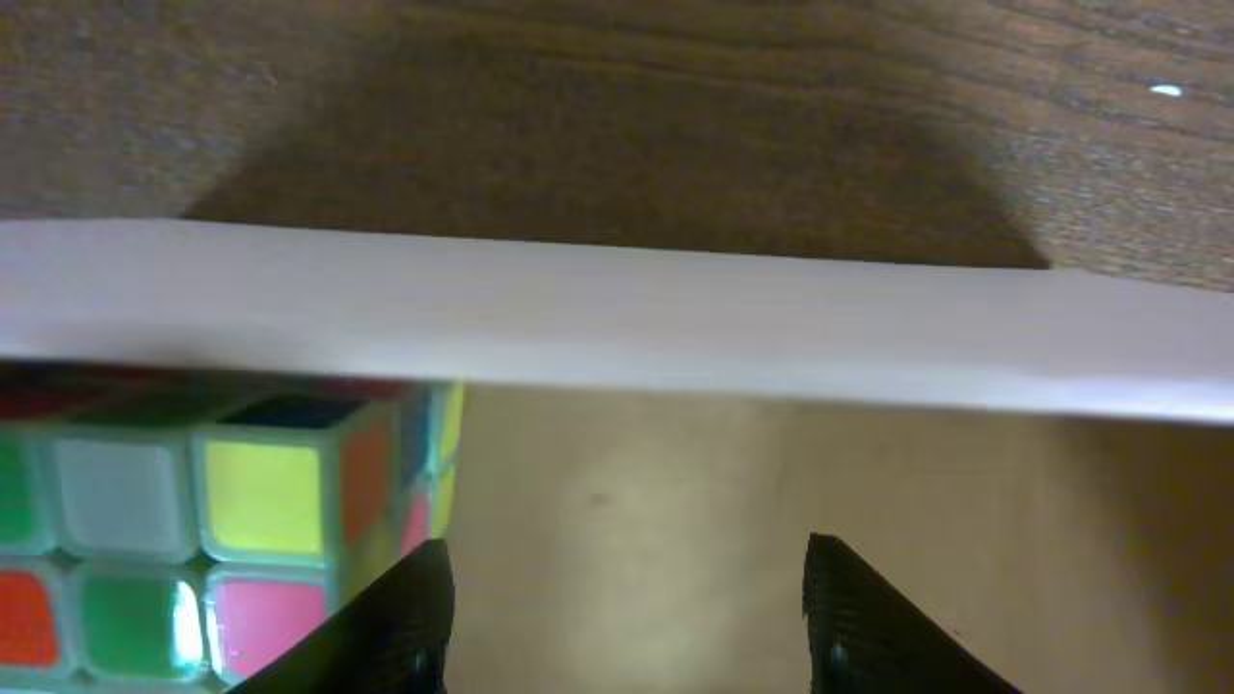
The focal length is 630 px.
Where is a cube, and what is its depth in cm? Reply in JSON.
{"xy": [139, 613], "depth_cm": 9.3}
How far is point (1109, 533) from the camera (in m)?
0.143
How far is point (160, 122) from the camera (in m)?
0.127
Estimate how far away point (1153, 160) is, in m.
0.125
